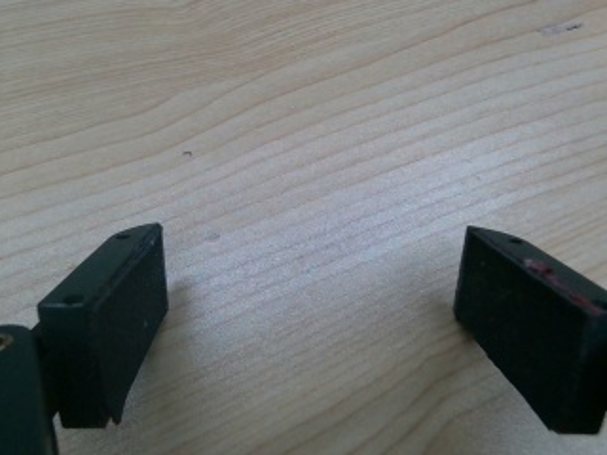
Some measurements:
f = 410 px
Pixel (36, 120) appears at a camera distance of thirteen centimetres.
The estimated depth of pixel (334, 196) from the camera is twelve centimetres.
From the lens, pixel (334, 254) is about twelve centimetres away.
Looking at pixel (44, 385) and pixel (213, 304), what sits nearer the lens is pixel (44, 385).
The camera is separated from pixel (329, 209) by twelve centimetres.
